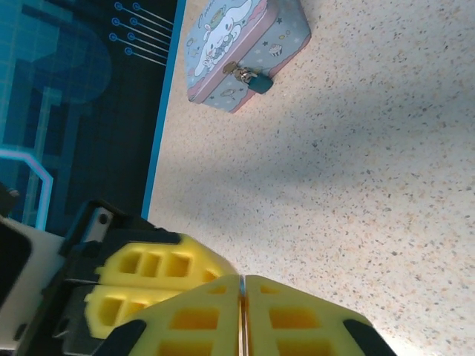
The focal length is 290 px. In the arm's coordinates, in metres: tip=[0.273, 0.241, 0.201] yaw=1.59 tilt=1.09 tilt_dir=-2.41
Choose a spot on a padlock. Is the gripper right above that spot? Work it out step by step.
Padlock: at (260, 83)
Spot straight below the gripper: (452, 273)
Error right in the image ≈ -0.168 m
Error up in the image ≈ 0.238 m
Image right, in the arm's axes = (cos(yaw), sin(yaw)) = (cos(1.59), sin(1.59)) = (-0.019, 1.000)
Image up, in the arm's axes = (-sin(yaw), cos(yaw)) = (-1.000, -0.019)
Move = error right × image right + error up × image up = -0.168 × (-0.019, 1.000) + 0.238 × (-1.000, -0.019) = (-0.235, -0.173) m
Target = tip + move = (0.273, 0.241) + (-0.235, -0.173) = (0.038, 0.068) m
Distance to move = √((-0.235)² + (-0.173)²) = 0.292 m
Lined up (within 0.02 m)? 0.292 ≥ 0.02, so no
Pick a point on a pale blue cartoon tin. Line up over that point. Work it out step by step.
Pale blue cartoon tin: at (260, 35)
Spot straight below the gripper: (452, 273)
Error right in the image ≈ -0.119 m
Error up in the image ≈ 0.256 m
Image right, in the arm's axes = (cos(yaw), sin(yaw)) = (cos(1.59), sin(1.59)) = (-0.019, 1.000)
Image up, in the arm's axes = (-sin(yaw), cos(yaw)) = (-1.000, -0.019)
Move = error right × image right + error up × image up = -0.119 × (-0.019, 1.000) + 0.256 × (-1.000, -0.019) = (-0.254, -0.124) m
Target = tip + move = (0.273, 0.241) + (-0.254, -0.124) = (0.019, 0.117) m
Distance to move = √((-0.254)² + (-0.124)²) = 0.283 m
Lined up to begin with (within 0.02 m)? 0.283 ≥ 0.02, so no
